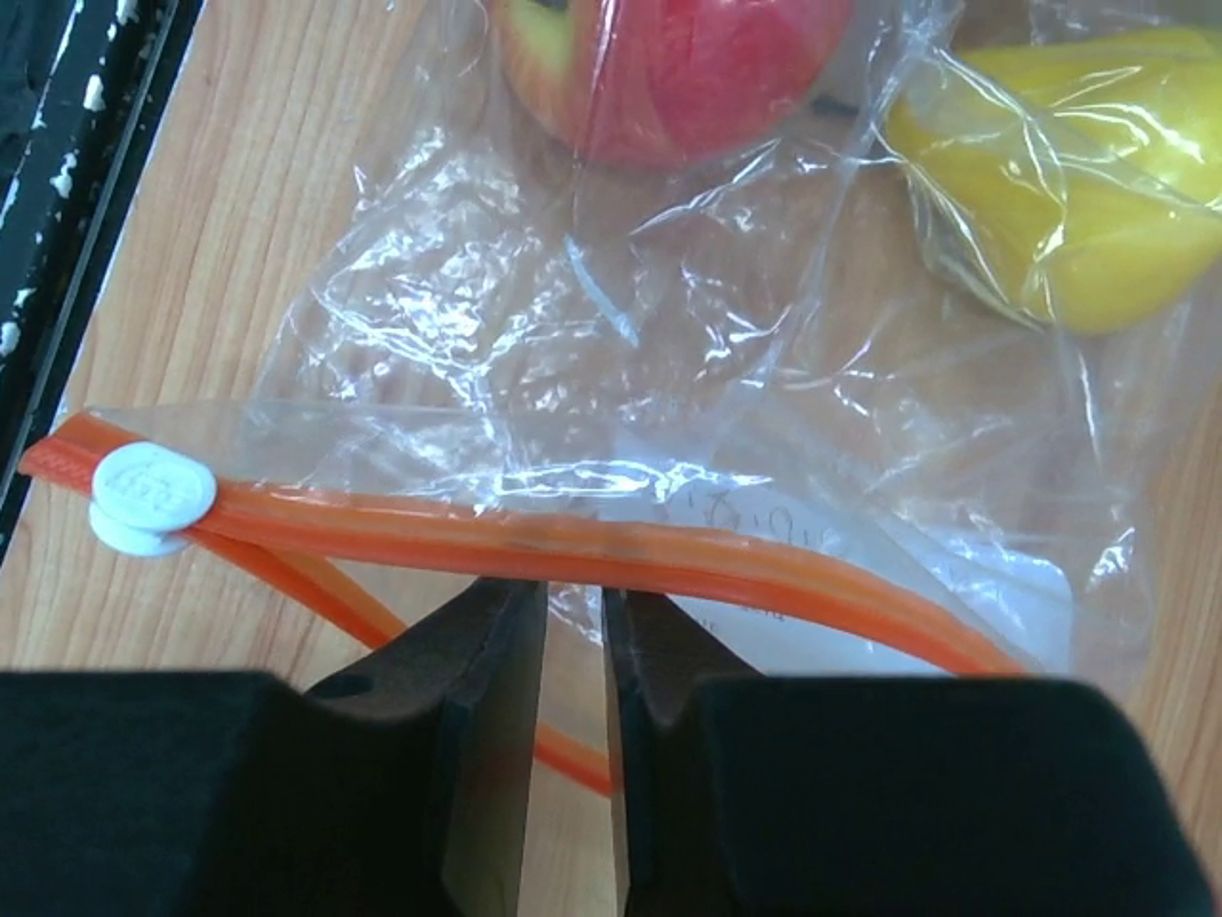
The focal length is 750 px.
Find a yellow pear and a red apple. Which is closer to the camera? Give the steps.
Yellow pear: pixel (1062, 163), depth ≈ 17.7 cm
Red apple: pixel (638, 81), depth ≈ 14.7 cm
Depths: 14.7 < 17.7
Closer to the camera: red apple
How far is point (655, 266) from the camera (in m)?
0.20
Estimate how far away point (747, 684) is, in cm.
3.4
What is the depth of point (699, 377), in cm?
20.2
